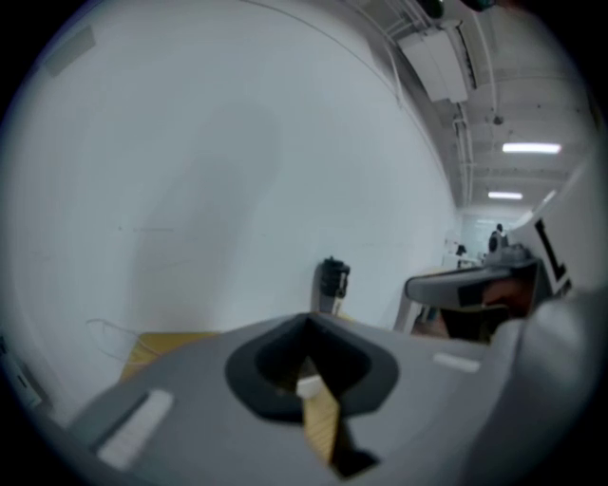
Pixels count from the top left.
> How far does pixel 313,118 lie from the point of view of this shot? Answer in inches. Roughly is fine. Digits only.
14
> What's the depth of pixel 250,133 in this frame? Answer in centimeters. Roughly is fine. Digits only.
28
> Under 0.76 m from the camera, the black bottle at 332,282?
Yes
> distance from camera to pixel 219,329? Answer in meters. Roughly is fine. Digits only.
0.30
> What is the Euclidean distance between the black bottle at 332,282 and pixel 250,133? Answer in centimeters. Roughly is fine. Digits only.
44
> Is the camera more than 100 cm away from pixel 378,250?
No
